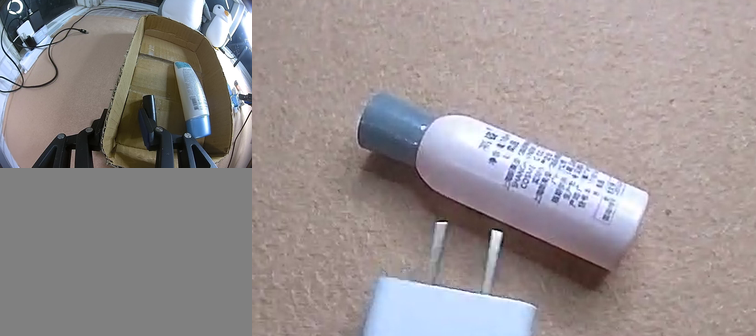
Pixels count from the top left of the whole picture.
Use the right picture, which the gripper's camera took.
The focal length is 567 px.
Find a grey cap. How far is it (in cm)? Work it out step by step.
Pixel: (393, 128)
Edge pixels: (361, 113), (421, 141)
Size in pixels = sqrt((421 - 361)^2 + (141 - 113)^2) = 66 px
Physical size: about 1.7 cm
Distance from the camera = focal length * physical size / size in pixels = 567 * 1.7 / 66 = 14.6 cm
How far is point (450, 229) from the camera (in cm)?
14.1
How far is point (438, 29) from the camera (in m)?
0.160
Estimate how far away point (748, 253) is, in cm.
13.1
